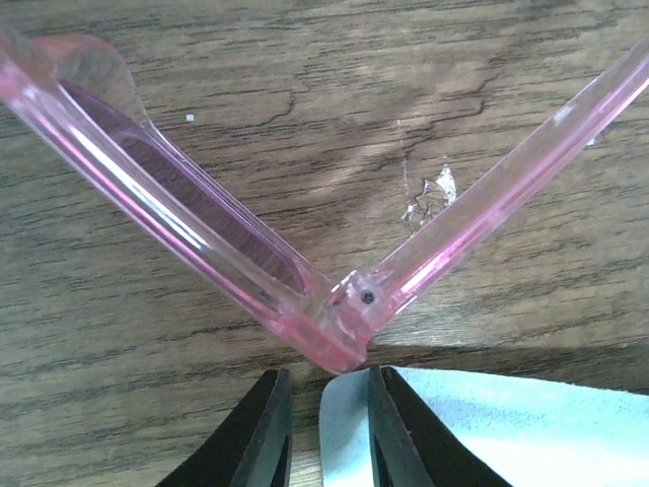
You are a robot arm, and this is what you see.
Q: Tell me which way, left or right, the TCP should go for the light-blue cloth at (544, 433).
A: Right
